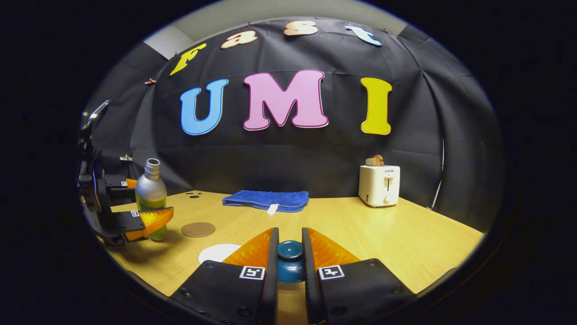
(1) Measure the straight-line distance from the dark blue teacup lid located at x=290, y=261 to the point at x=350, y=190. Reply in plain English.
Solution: The segment joining the dark blue teacup lid located at x=290, y=261 and the point at x=350, y=190 has a length of 26.0 inches.
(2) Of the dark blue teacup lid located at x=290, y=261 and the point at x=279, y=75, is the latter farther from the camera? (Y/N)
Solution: Y
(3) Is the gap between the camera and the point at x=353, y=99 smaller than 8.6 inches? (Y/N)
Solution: N
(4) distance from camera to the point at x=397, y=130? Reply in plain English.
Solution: Measured from the camera, the point at x=397, y=130 is 21.1 inches away.
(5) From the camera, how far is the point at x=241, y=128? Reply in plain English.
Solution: From where the picture was taken, the point at x=241, y=128 is about 24.9 inches away.
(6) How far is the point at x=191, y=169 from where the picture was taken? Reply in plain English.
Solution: The point at x=191, y=169 sits 28.2 inches from the camera.
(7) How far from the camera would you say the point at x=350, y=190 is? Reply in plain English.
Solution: Measured from the camera, the point at x=350, y=190 is 26.4 inches away.
